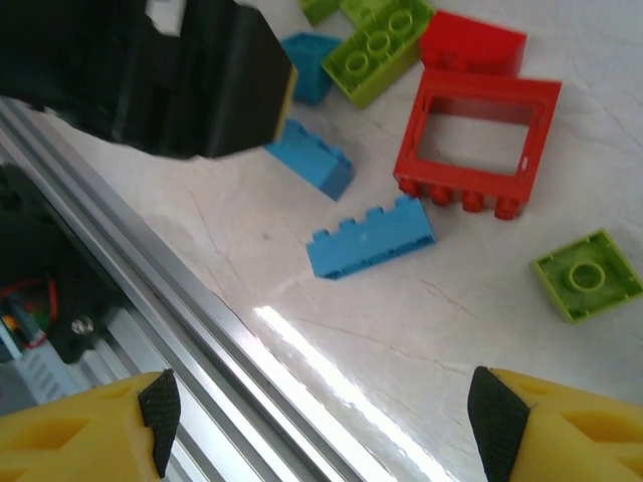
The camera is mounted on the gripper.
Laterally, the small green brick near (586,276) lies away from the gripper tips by 0.117 m right.
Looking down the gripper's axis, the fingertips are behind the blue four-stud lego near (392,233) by 0.109 m.
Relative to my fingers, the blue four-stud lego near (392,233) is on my right.
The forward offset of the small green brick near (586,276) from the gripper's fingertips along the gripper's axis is 0.081 m.
